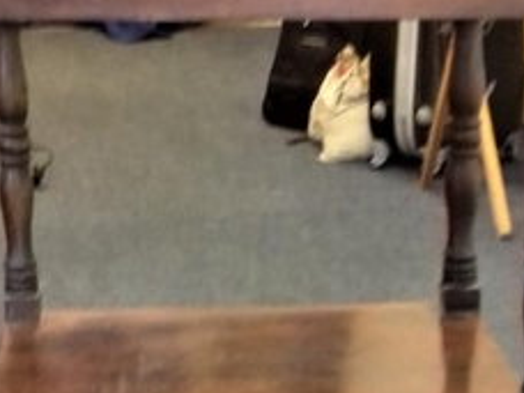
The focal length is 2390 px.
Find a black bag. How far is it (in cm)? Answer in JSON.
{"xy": [421, 79], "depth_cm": 375.0}
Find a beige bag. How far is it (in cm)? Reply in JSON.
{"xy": [343, 111], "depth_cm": 389.8}
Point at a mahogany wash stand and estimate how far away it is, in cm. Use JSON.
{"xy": [253, 387], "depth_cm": 213.4}
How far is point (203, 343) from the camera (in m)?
2.208
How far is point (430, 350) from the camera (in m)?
2.220
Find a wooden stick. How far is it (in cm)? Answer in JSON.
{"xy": [437, 118], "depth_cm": 366.5}
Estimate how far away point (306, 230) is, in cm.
354.2
